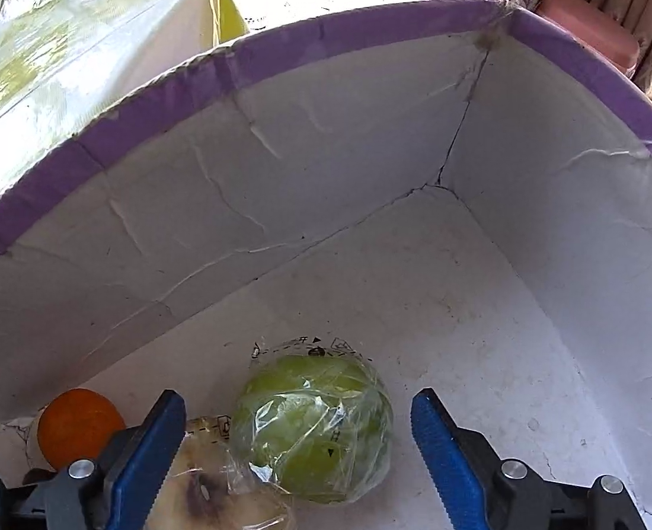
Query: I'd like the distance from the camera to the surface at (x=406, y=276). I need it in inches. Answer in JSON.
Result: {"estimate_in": 6.9}
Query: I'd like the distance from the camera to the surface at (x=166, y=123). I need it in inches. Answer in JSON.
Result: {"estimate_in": 3.2}
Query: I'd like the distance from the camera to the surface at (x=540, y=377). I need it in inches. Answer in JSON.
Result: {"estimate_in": 6.0}
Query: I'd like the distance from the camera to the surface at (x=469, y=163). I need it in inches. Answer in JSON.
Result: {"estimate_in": 6.6}
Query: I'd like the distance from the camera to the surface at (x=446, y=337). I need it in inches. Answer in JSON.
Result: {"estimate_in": 6.4}
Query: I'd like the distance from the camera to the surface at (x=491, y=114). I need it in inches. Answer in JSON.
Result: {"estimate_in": 5.3}
